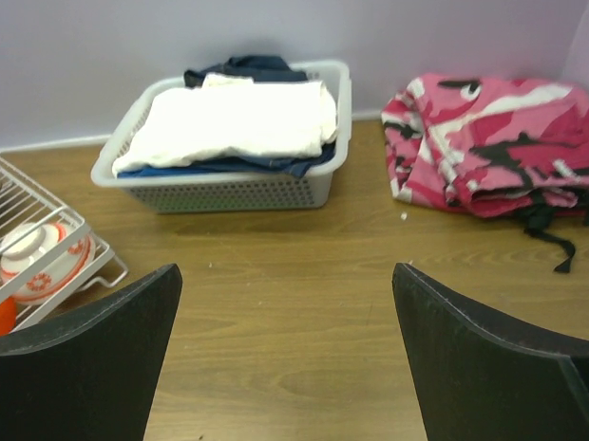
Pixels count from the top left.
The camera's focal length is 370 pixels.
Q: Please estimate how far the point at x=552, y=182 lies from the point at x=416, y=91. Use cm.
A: about 25.6 cm
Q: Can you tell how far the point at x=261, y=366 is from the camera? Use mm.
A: about 398 mm
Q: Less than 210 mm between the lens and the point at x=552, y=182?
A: no
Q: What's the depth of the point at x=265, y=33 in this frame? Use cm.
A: about 58.7 cm
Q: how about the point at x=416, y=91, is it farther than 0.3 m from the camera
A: yes
